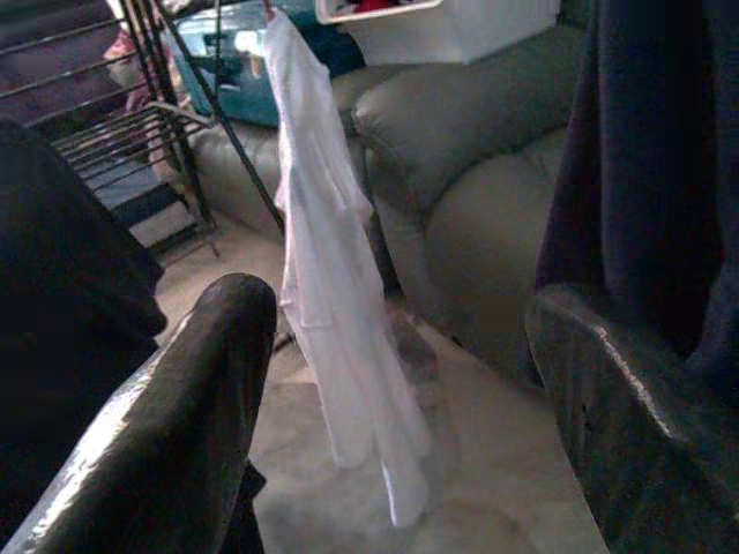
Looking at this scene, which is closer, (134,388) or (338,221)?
(134,388)

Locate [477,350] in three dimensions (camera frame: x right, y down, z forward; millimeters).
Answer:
(186, 138, 860)

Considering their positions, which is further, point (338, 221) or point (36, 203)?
point (338, 221)

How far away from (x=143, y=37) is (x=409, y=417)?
41.79 inches

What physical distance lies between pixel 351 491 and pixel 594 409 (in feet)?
2.778

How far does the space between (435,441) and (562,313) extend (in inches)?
33.36

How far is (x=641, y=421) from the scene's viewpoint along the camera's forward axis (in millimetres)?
62

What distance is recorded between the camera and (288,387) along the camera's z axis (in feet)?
3.360

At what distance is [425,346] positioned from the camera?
1034mm

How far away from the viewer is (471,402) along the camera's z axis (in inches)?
35.94

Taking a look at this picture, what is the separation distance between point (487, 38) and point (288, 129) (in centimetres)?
50.7

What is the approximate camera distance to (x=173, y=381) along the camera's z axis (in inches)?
2.39

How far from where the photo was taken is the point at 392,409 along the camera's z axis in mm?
664

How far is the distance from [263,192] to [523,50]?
1.938ft

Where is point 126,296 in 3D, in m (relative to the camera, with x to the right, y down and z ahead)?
(-0.303, 0.025, 0.560)

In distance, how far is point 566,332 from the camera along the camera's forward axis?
0.268ft

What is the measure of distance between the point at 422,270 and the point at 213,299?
788mm

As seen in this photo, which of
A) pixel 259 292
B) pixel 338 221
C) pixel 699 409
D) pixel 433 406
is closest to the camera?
pixel 699 409

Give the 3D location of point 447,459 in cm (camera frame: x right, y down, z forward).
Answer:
(12.8, 33.4, 84.2)

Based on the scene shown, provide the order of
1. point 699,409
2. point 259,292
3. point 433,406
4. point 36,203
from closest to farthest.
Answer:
1. point 699,409
2. point 259,292
3. point 36,203
4. point 433,406

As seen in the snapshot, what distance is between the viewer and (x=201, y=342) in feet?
0.225

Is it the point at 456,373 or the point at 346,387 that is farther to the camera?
the point at 456,373

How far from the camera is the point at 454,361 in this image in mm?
990
